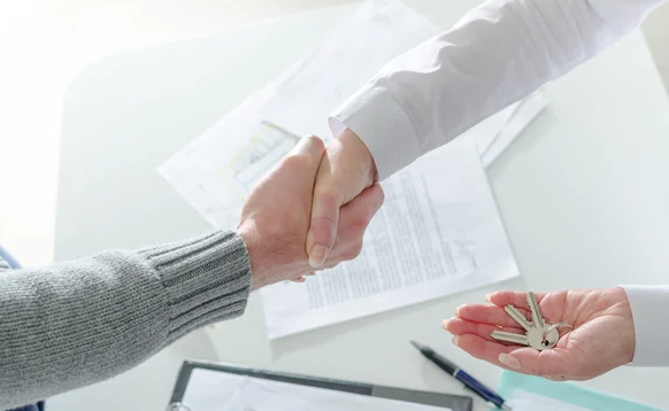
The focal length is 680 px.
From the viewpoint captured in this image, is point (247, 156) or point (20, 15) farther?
point (20, 15)

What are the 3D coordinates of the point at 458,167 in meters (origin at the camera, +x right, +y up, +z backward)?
(0.18, 0.06, -0.99)

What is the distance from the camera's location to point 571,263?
889mm

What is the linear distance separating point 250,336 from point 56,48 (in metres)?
1.54

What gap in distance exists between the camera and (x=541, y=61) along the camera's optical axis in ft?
3.02

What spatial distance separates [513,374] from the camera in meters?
0.82

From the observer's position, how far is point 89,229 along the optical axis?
40.2 inches

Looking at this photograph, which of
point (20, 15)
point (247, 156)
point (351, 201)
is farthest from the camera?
point (20, 15)

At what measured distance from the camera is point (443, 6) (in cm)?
112

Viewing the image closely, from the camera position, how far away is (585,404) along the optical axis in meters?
0.79

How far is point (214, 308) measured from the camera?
2.61ft

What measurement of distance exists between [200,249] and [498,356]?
36cm

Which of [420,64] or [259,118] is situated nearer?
[420,64]

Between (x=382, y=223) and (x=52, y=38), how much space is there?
158cm

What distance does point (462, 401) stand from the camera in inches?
31.8

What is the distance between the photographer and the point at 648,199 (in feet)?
3.01

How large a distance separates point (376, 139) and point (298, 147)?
104 millimetres

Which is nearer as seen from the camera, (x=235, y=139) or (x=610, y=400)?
(x=610, y=400)

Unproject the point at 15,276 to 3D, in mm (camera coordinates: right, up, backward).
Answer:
(-336, -74, -721)

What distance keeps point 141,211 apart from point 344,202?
33 cm

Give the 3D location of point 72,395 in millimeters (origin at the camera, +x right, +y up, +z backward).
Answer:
(-343, -250, -899)

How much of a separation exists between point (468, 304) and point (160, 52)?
2.27ft

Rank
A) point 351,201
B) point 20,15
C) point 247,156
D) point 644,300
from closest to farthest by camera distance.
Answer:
point 644,300
point 351,201
point 247,156
point 20,15
